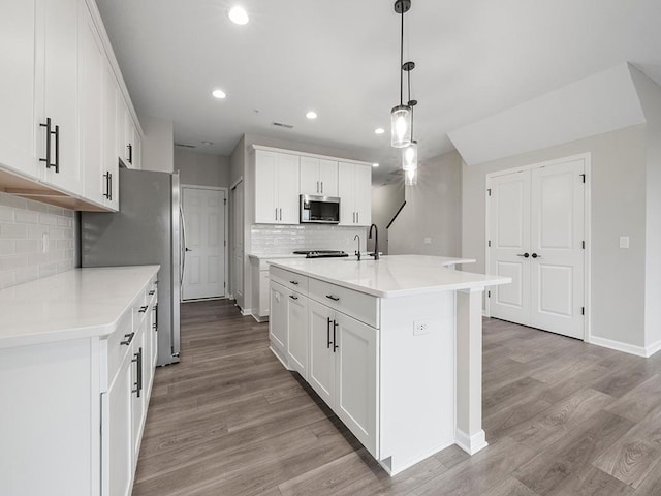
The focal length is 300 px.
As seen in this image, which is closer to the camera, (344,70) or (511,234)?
(344,70)

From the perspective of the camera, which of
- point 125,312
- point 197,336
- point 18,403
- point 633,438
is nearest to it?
point 18,403

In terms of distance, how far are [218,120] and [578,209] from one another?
463 cm

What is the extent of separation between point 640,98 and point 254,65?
3669 mm

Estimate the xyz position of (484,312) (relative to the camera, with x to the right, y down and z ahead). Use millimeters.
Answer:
(2323, 971, 4500)

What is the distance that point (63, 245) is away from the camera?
2164mm

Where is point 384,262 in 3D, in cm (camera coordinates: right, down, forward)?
(52, 14, 287)

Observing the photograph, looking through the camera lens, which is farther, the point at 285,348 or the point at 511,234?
the point at 511,234

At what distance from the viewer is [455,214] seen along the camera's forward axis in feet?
17.3

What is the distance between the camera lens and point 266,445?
5.52 ft

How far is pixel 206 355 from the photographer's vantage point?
296 centimetres

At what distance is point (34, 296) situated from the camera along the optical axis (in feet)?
4.17

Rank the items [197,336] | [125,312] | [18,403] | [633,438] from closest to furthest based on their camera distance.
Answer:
[18,403], [125,312], [633,438], [197,336]

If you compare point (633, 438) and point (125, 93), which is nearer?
point (633, 438)

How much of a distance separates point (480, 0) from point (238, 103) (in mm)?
2640

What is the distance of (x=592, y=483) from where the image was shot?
4.70 feet

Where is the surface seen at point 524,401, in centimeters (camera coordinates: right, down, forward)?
(139, 110, 214)

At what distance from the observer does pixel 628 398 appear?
2195 millimetres

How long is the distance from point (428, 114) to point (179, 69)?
9.35 feet

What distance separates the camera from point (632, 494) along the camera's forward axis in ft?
4.50

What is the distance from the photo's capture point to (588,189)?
3373 mm

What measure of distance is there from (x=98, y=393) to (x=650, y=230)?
4468mm

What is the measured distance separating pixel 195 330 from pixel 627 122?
5.32 metres
